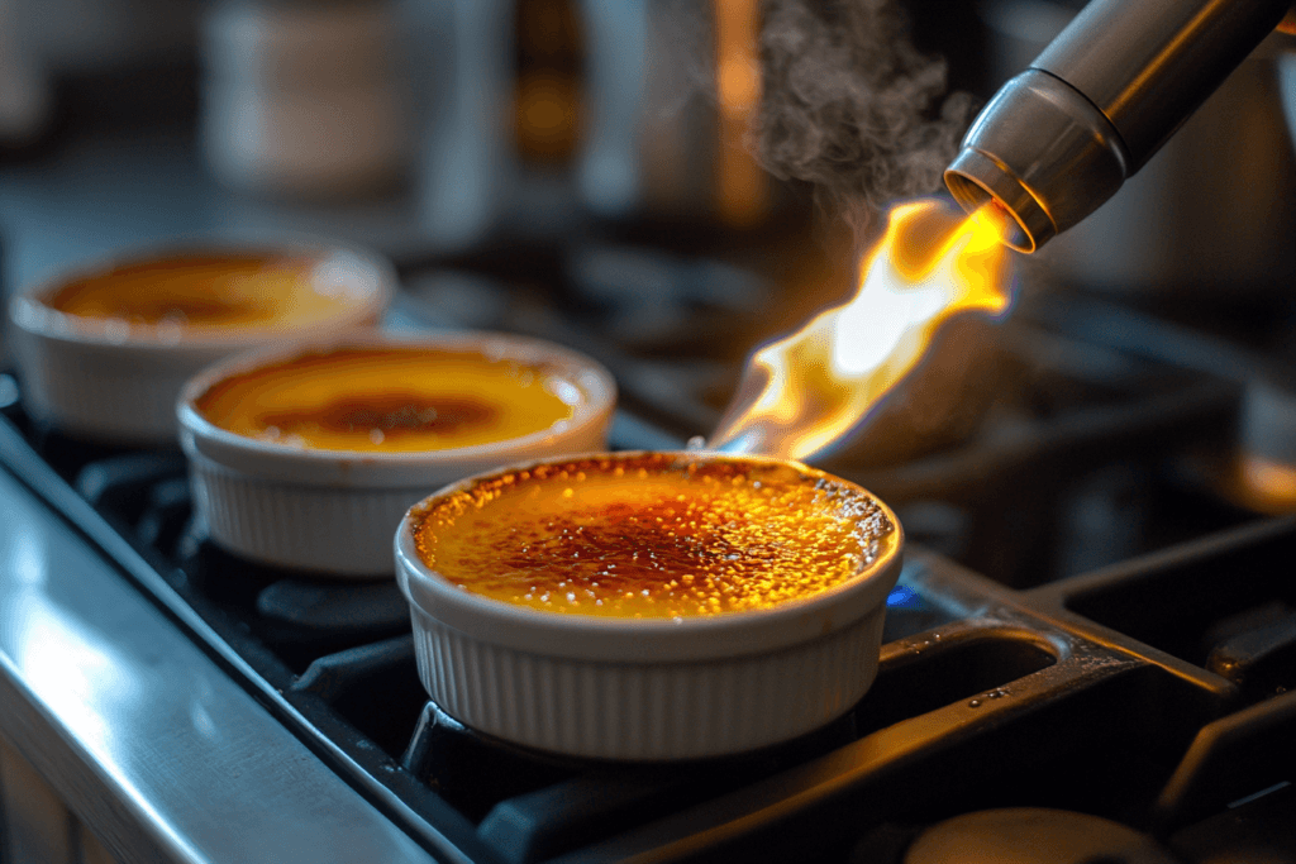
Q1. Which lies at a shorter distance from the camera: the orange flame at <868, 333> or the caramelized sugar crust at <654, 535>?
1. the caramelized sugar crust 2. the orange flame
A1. 1

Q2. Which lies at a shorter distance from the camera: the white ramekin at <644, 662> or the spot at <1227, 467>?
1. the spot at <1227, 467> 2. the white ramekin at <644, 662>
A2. 2

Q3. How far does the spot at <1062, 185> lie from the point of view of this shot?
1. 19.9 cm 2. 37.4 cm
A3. 2

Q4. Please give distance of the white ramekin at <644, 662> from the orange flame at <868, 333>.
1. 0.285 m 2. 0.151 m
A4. 2

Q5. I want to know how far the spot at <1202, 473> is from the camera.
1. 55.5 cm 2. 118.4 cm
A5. 1

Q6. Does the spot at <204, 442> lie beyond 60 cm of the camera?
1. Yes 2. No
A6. 2

